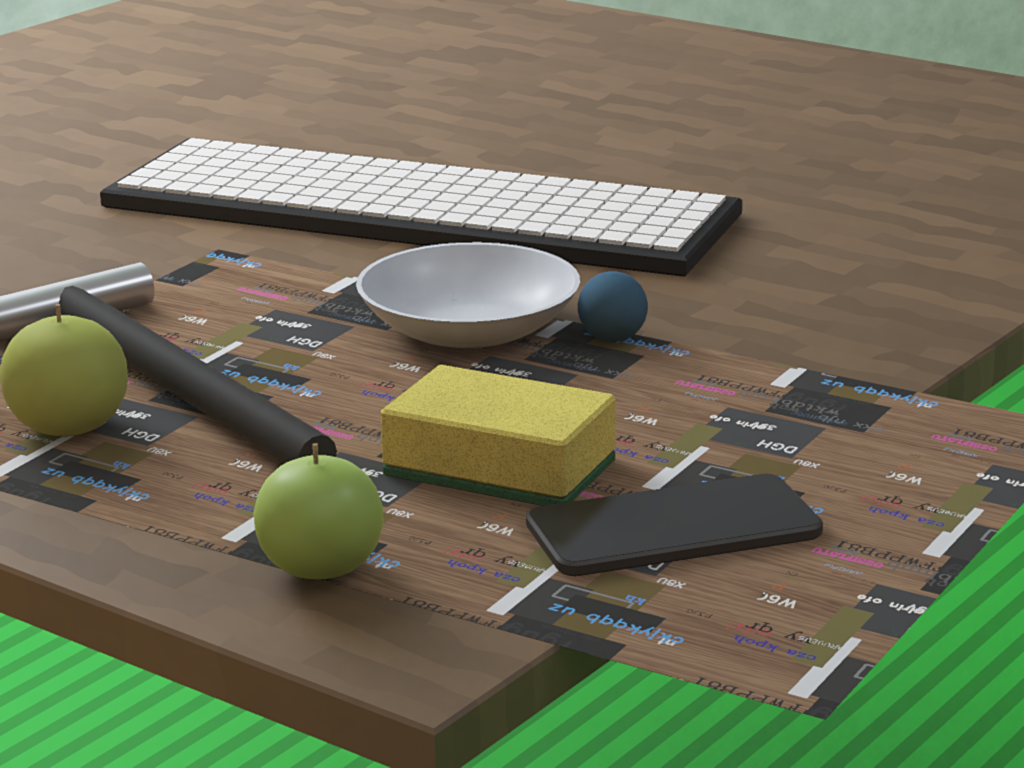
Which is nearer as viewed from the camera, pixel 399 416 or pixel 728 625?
pixel 728 625

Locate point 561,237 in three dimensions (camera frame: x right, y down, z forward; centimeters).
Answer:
(3.3, -9.7, 162.9)

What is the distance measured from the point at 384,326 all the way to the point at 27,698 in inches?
51.92

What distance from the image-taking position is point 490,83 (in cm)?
202.1

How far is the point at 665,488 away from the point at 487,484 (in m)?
0.094

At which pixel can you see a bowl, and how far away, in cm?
(468, 292), 155.5 cm

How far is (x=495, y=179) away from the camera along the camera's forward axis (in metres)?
1.738

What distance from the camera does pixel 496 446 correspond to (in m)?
1.284

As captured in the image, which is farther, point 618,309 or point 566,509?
point 618,309

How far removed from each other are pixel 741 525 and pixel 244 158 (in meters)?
0.670

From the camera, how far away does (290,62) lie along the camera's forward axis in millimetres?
2089

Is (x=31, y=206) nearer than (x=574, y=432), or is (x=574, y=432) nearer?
(x=574, y=432)

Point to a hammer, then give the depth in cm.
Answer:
(165, 358), 142.0 cm

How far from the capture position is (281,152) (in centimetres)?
180.0

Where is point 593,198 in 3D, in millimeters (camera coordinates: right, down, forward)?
(56, -128, 1694)

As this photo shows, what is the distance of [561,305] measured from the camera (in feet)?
4.839

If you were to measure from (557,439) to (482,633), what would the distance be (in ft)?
0.477

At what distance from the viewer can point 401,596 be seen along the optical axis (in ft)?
3.923

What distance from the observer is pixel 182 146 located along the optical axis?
181.7 centimetres
